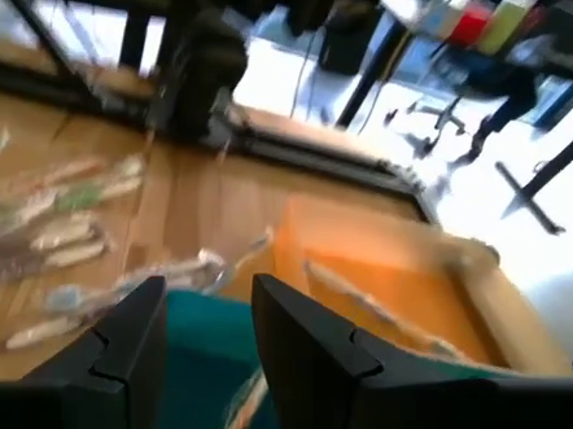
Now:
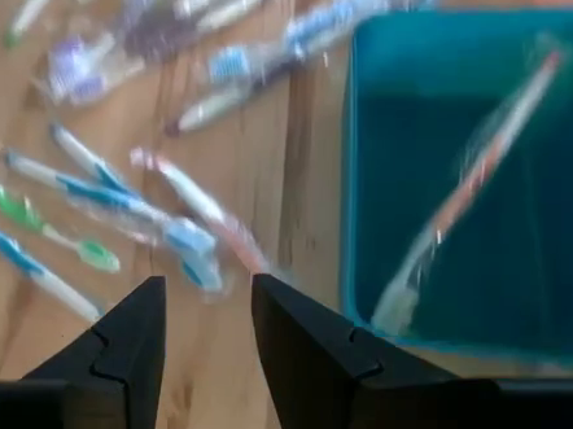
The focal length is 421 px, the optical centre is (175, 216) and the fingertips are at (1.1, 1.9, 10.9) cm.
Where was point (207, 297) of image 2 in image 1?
out of view
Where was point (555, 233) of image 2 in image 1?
out of view
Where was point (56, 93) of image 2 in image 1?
out of view
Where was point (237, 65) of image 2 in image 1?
[71, 300]
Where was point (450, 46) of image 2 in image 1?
[223, 322]
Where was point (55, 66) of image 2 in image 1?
out of view
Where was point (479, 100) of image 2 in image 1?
[243, 365]
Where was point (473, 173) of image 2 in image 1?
[234, 425]
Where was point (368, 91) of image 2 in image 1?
[174, 341]
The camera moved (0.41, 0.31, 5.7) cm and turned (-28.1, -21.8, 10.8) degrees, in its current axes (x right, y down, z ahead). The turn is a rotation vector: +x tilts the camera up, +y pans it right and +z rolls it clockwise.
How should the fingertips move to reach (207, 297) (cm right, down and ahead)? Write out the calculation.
In image 1: out of view, so can't triangulate
Estimated depth ≈ 26.1 cm
Right of the camera = (x - centre x) * depth / focal length = (207 - 175) * 26.1 / 421 = 2.0 cm
Down from the camera = (y - centre y) * depth / focal length = (297 - 216) * 26.1 / 421 = 5.0 cm
Offset = (right, down, depth) - fingertips = (2.0, 5.0, 26.1) - (1.1, 1.9, 10.9) = (0.9, 3.1, 15.2) cm
Between the fingers? no
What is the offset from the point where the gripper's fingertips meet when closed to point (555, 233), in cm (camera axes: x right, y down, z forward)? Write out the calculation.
In image 1: out of view, so can't triangulate
Estimated depth ≈ 23.5 cm
Right of the camera ≈ 21.5 cm
Down from the camera ≈ 1.0 cm
Offset = (right, down, depth) - fingertips = (21.5, 1.0, 23.5) - (1.1, 1.9, 10.9) = (20.4, -0.9, 12.6) cm
Between the fingers? no
